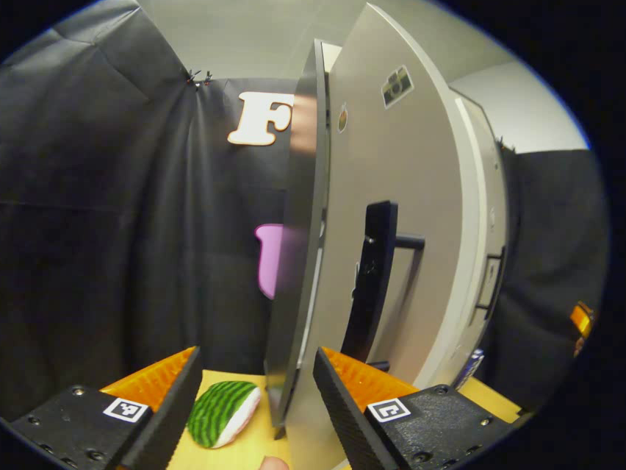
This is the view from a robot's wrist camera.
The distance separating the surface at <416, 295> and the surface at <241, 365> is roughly 97.7 cm.
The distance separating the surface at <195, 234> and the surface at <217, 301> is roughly 31.0 cm.
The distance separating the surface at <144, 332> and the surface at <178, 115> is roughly 93.3 cm.
